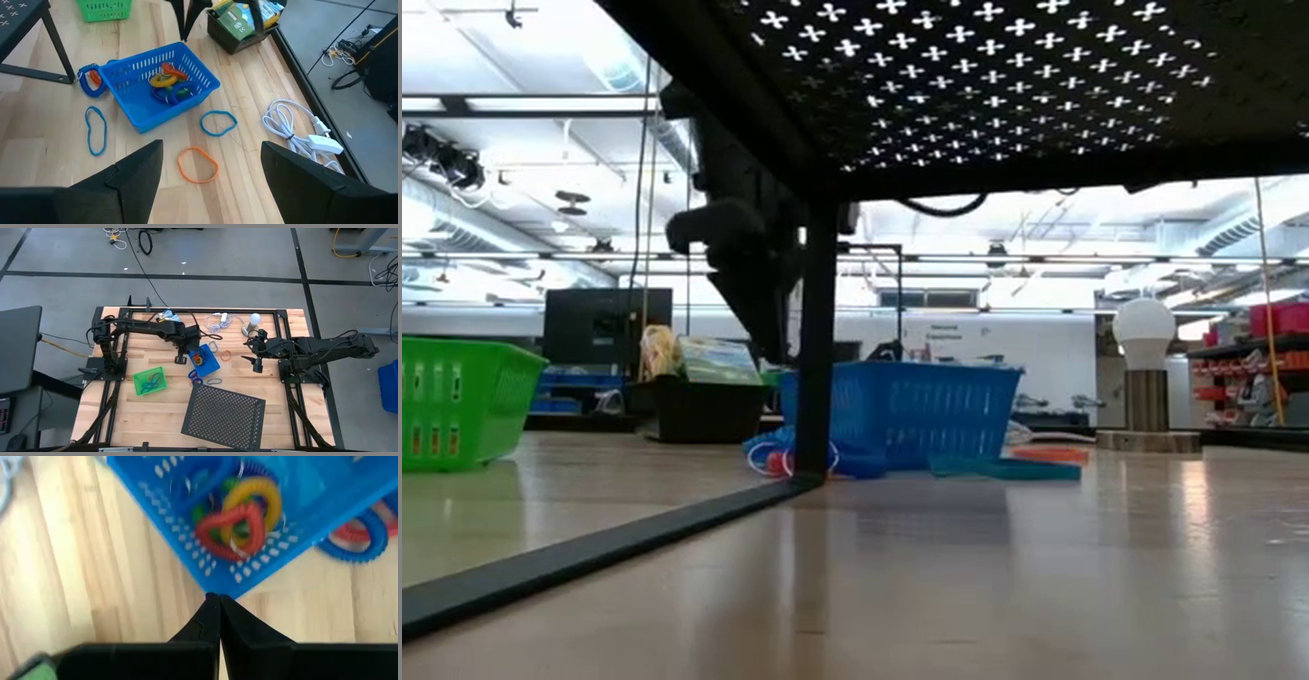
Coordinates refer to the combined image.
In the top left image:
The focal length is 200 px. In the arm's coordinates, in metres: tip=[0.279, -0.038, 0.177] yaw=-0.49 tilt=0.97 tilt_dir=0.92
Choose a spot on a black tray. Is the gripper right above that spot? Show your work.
Black tray: pixel (239, 25)
Going straight down, the gripper lands at: (173, 207)
Error right in the picture: about 0.106 m
Error up in the picture: about 0.340 m
Picture right, in the arm's axes = (cos(yaw), sin(yaw)) = (cos(-0.49), sin(-0.49)) = (0.882, -0.471)
Picture up, in the arm's axes = (-sin(yaw), cos(yaw)) = (0.471, 0.882)
Move = error right * picture right + error up * picture up = 0.106 * (0.882, -0.471) + 0.340 * (0.471, 0.882) = (0.254, 0.250) m
Target = tip + move = (0.279, -0.038) + (0.254, 0.250) = (0.533, 0.212) m
Length of the move = sqrt(0.254^2 + 0.250^2) = 0.356 m
Lined up (within 0.02 m)? 0.356 >= 0.02, so no
